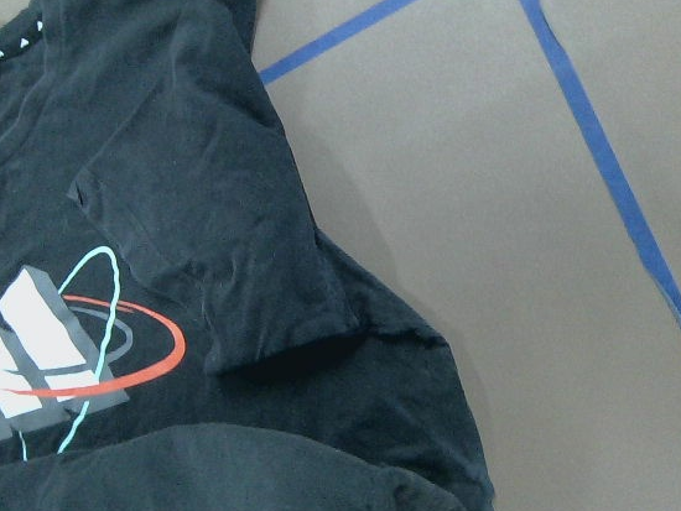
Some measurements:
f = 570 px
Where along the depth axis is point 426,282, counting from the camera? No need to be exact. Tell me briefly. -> From where the picture was taken, point 426,282 is about 32 cm away.
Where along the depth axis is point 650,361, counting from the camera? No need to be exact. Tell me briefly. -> From where the picture was taken, point 650,361 is about 28 cm away.
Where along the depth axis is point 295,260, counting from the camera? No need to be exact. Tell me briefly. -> From where the picture was taken, point 295,260 is about 34 cm away.
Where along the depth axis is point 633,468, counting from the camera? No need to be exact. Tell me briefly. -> From where the picture was taken, point 633,468 is about 28 cm away.
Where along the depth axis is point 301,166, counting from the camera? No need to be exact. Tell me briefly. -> From where the picture was taken, point 301,166 is about 35 cm away.
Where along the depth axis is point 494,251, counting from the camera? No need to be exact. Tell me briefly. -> From where the picture was taken, point 494,251 is about 31 cm away.
